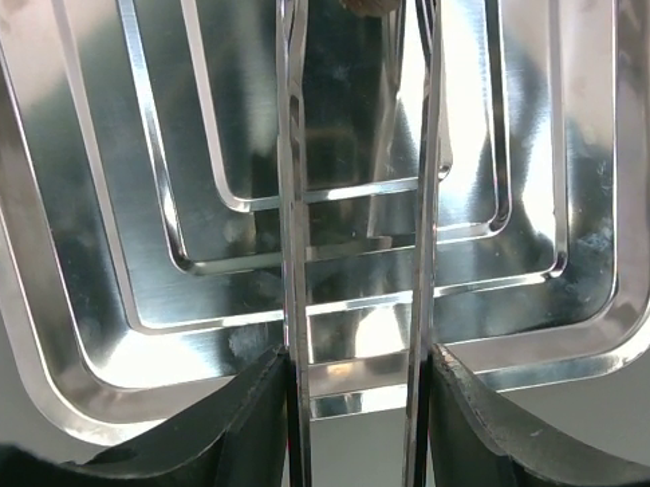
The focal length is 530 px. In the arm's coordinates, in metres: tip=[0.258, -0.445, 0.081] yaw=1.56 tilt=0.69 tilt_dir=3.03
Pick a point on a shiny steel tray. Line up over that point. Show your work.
Shiny steel tray: pixel (107, 94)
Spot straight below the gripper: (346, 310)
Offset right in the picture ≈ -0.085 m
Offset up in the picture ≈ 0.082 m
Picture right, in the arm's axes = (cos(yaw), sin(yaw)) = (cos(1.56), sin(1.56)) = (0.011, 1.000)
Picture up, in the arm's axes = (-sin(yaw), cos(yaw)) = (-1.000, 0.011)
Move = offset right × picture right + offset up × picture up = -0.085 × (0.011, 1.000) + 0.082 × (-1.000, 0.011) = (-0.083, -0.084) m
New position = tip + move = (0.258, -0.445) + (-0.083, -0.084) = (0.175, -0.529) m
Length of the move = √((-0.083)² + (-0.084)²) = 0.118 m
Lined up before moving (within 0.02 m)? 0.118 ≥ 0.02, so no
